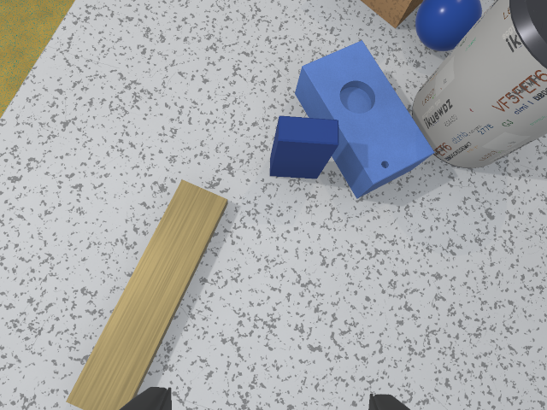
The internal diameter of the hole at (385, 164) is 0.5cm.
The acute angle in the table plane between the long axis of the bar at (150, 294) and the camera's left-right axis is 67°.
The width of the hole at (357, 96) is 2.2cm.
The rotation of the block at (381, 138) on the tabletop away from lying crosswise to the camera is 62°.
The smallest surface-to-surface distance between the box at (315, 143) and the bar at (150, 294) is 3.3cm.
